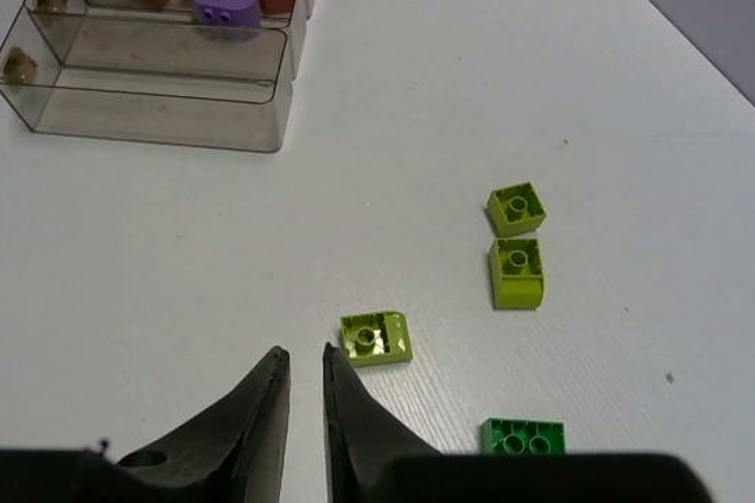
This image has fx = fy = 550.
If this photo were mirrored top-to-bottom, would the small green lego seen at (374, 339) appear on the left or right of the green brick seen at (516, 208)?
Left.

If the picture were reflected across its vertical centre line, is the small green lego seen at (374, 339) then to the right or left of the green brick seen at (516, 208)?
Right.

